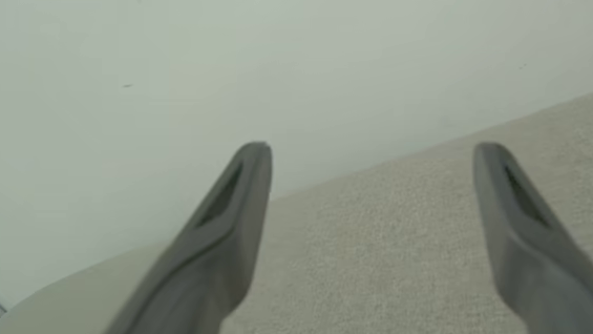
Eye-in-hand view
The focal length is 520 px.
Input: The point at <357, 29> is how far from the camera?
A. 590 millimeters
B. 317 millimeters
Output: A
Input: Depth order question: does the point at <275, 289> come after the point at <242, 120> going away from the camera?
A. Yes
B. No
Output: B
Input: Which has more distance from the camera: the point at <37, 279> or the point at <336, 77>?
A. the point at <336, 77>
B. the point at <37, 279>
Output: B
